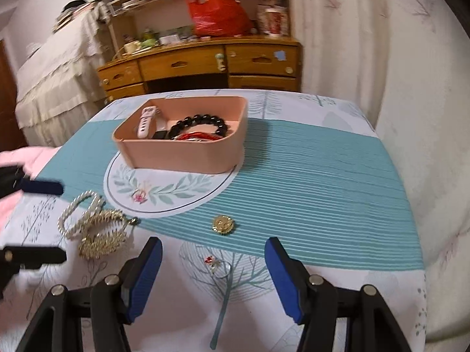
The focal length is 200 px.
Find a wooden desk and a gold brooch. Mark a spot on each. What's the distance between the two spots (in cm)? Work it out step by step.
Wooden desk: pixel (200, 62), depth ~ 84.3 cm
Gold brooch: pixel (223, 224), depth ~ 18.2 cm
Offset in the image plane ~ 66.2 cm
Depth offset = 84.3 - 18.2 = 66.1 cm
Straight-line distance = sqrt(offset in the image plane**2 + depth offset**2) = sqrt(66.2**2 + 66.1**2) = 93.6 cm
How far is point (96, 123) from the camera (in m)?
0.420
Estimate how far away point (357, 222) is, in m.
0.162
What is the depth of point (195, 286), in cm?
14.9
